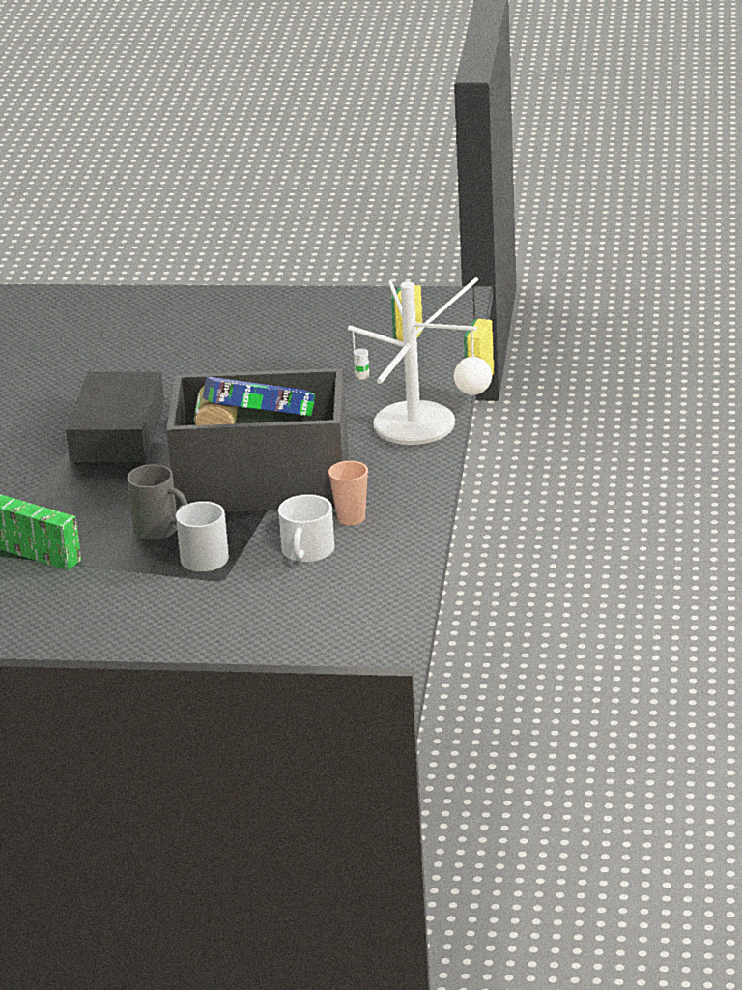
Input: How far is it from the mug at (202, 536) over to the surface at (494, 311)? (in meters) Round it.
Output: 2.0 metres.
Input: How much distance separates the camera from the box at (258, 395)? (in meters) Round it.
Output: 4.7 metres.
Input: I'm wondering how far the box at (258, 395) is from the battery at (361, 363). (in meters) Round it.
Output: 0.3 metres.
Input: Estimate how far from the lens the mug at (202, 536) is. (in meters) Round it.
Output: 4.6 metres.
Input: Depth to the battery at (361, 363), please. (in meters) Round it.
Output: 4.9 metres.
